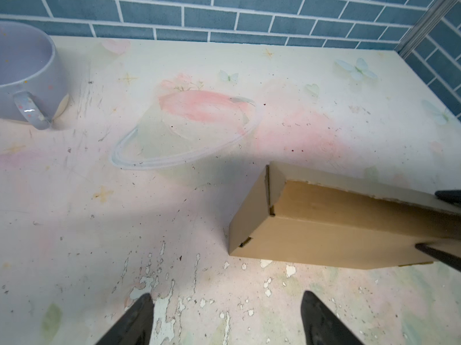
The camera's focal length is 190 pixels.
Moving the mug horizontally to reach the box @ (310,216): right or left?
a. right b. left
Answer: a.
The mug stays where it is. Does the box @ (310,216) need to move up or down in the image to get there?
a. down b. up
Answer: b.
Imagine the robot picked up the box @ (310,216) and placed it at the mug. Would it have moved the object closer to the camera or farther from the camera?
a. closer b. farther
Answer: b.
